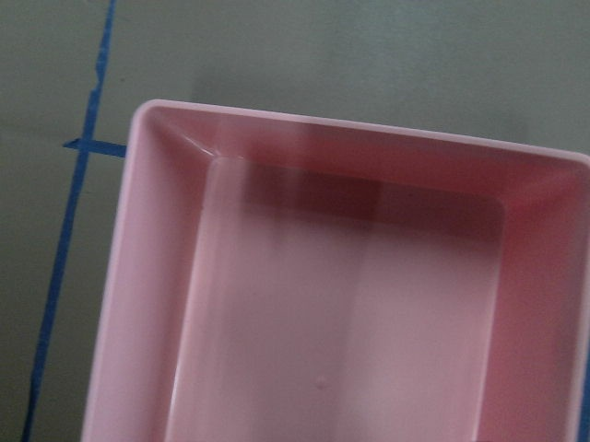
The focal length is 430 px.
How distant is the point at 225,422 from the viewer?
323mm

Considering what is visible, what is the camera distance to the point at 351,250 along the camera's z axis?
318 mm

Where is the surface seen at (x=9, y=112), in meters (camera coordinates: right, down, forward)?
(-0.247, -0.092, 0.367)

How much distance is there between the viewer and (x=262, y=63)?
1.112 feet

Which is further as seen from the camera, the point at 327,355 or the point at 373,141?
the point at 327,355

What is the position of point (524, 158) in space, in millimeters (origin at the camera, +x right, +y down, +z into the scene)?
(116, -31, 218)

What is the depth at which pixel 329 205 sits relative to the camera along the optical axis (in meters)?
0.322

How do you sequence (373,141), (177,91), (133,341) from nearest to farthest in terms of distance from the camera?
(373,141), (133,341), (177,91)

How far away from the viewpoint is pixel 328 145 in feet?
0.850

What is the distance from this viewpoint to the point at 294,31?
1.106 ft

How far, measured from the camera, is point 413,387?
306mm

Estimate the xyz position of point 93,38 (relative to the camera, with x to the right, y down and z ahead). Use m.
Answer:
(-0.171, -0.154, 0.360)

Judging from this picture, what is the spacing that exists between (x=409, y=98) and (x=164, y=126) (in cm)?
18.0

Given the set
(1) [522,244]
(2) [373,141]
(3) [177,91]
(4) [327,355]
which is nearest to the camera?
(2) [373,141]

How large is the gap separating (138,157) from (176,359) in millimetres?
165

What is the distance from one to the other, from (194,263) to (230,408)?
0.113 meters

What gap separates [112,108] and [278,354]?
0.792 feet

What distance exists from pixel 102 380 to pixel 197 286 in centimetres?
10.3

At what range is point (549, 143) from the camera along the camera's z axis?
30.6cm

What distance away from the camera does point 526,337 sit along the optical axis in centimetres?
26.6

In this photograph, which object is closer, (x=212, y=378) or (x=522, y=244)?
(x=522, y=244)

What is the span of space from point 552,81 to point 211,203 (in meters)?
0.269

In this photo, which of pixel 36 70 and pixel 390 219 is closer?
pixel 390 219
